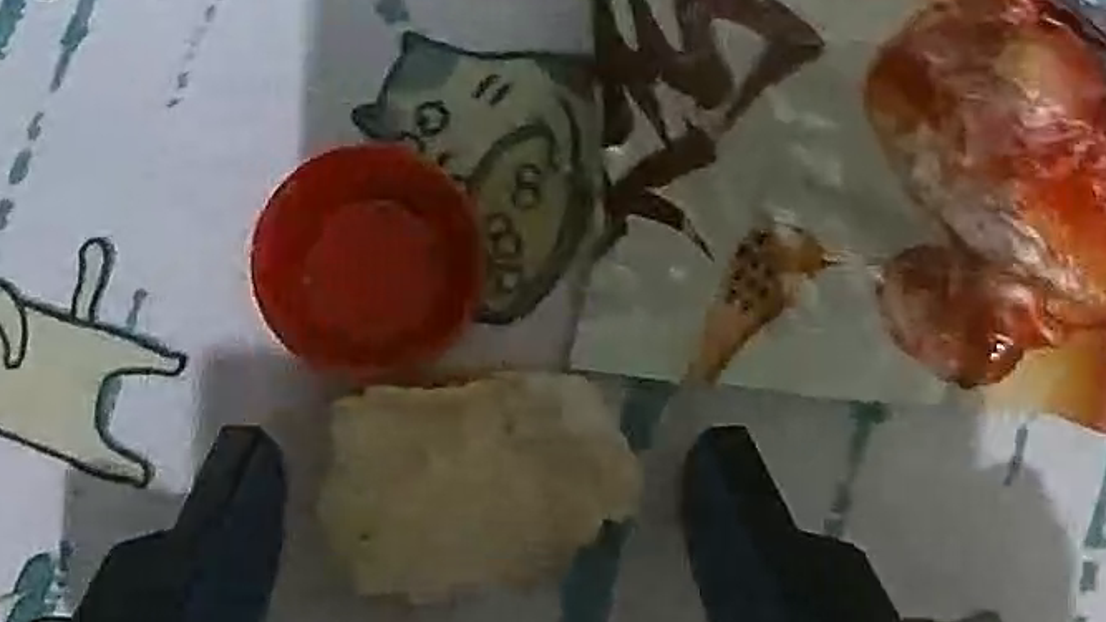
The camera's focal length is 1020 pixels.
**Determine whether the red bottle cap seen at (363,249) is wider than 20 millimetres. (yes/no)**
yes

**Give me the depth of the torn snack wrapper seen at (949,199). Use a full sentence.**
From where the picture was taken, the torn snack wrapper seen at (949,199) is about 11.6 centimetres away.

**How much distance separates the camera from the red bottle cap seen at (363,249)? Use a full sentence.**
The distance between the lens and the red bottle cap seen at (363,249) is 13.2 centimetres.

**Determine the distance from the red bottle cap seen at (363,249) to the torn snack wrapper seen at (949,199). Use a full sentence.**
The torn snack wrapper seen at (949,199) lies at a distance from the red bottle cap seen at (363,249) of about 7.5 centimetres.

